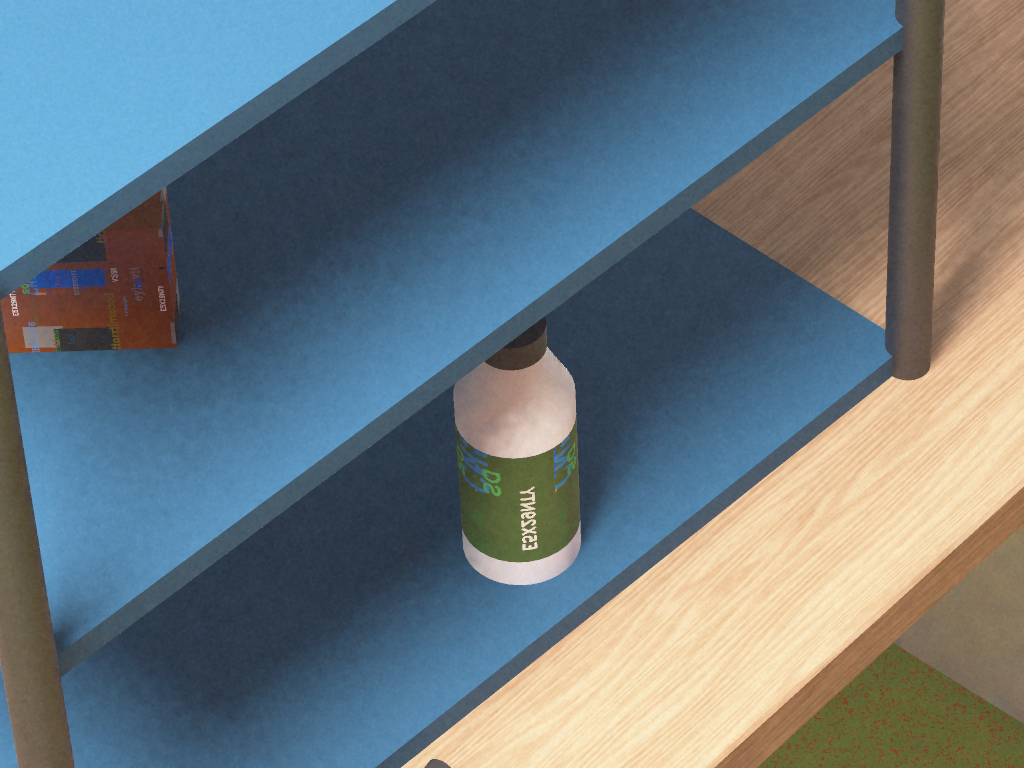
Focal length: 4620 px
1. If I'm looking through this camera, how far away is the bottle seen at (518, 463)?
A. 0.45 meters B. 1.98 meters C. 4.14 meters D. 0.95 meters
B
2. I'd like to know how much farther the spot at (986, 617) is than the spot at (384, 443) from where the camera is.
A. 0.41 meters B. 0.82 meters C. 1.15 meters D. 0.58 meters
B
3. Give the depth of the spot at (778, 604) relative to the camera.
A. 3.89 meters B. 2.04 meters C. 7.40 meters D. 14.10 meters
B
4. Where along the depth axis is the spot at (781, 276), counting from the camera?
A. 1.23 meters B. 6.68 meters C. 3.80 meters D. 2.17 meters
D
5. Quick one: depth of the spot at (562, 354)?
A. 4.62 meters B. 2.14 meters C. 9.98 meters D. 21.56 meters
B
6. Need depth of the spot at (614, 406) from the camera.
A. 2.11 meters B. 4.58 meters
A
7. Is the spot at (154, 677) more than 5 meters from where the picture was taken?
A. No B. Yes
A
